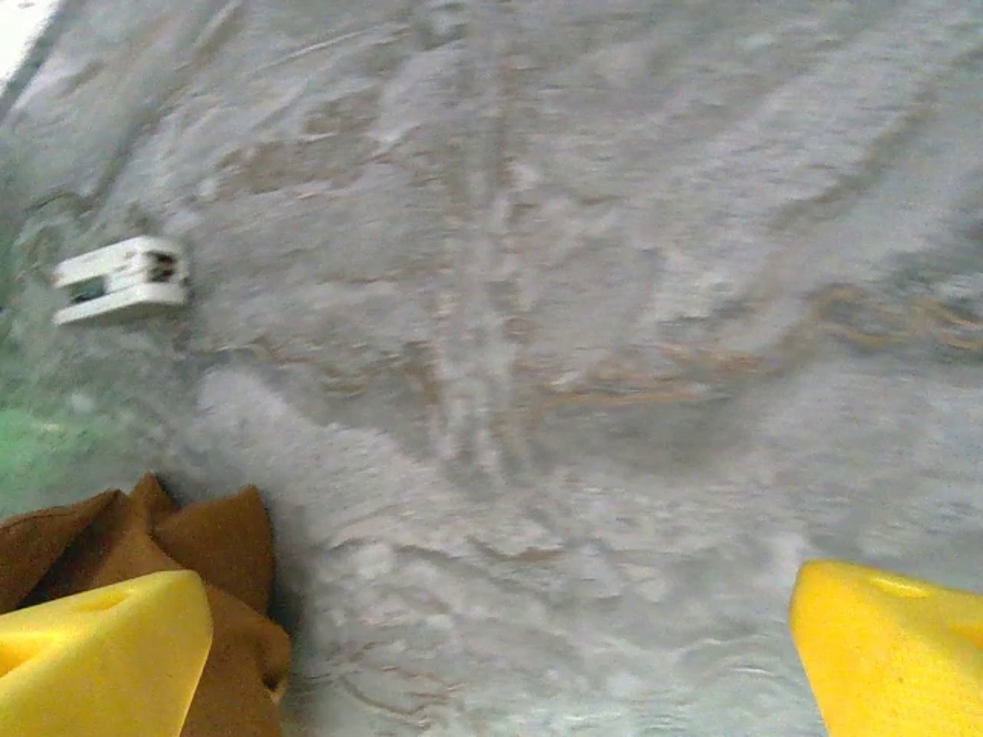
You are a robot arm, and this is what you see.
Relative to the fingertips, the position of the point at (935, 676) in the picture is lower.
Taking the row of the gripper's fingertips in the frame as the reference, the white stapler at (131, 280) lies above it.
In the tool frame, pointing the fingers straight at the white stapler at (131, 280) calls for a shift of 19.7 centimetres left and 2.2 centimetres down.
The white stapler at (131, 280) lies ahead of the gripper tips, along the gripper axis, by 24.5 centimetres.
